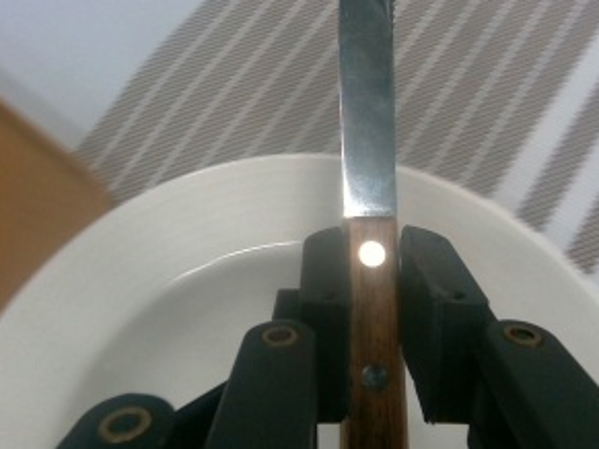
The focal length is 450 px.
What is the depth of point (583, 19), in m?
0.187
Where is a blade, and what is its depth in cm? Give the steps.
Pixel: (373, 44)
Opposite edges: (340, 106), (391, 105)
Apparent span = sqrt((391 - 340)^2 + (106 - 105)^2) = 51 px
Real span ≈ 1.1 cm
Distance = focal length * real span / apparent span = 450 * 1.1 / 51 = 9.7 cm
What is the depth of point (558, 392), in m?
0.057
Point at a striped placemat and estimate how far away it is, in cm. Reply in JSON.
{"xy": [583, 108], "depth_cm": 17.7}
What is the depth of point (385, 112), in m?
0.094
